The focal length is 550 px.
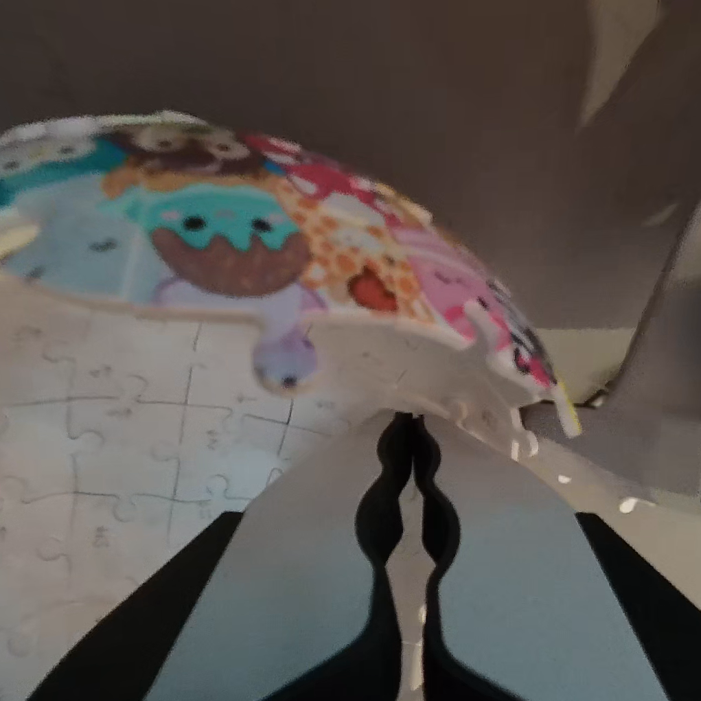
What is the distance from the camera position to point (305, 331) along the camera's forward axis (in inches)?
2.74

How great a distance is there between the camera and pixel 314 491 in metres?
0.097

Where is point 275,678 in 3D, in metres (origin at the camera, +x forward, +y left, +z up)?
(0.062, 0.009, -0.040)

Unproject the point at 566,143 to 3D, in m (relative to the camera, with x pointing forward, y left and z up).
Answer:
(0.133, -0.050, 0.044)

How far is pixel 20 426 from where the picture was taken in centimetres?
12.9

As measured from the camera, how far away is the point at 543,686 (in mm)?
57

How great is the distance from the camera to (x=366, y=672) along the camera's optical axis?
62 mm

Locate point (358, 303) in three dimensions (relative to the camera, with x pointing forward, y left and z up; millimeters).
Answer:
(70, -2, 4)

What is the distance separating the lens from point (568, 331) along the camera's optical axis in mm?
156

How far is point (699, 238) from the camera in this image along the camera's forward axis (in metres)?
0.094

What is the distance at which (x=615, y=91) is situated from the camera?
0.128 metres

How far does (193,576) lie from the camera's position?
0.260 ft
